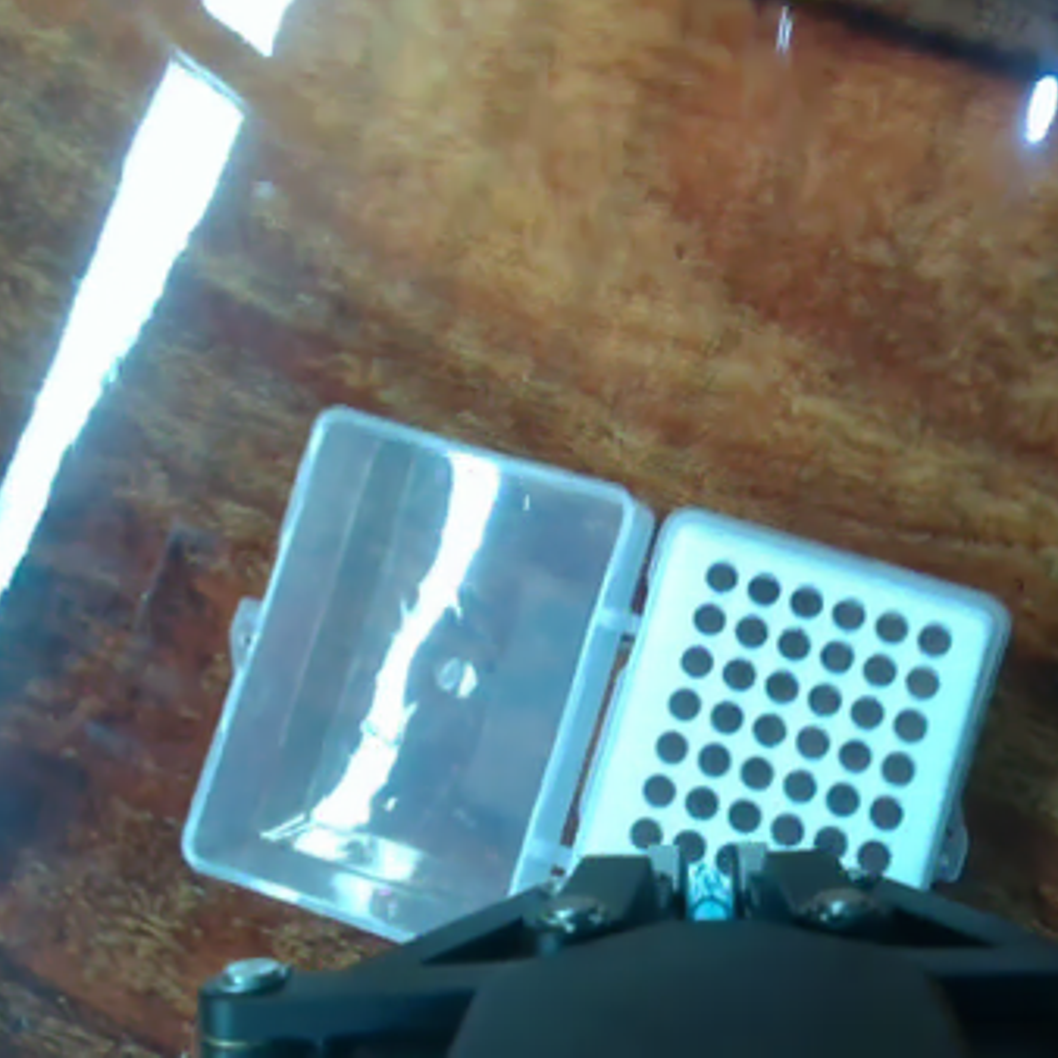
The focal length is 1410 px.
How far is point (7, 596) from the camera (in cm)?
39.4
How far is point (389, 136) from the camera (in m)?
0.401
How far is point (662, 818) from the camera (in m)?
0.330
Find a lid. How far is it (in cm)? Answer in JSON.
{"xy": [405, 727], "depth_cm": 38.7}
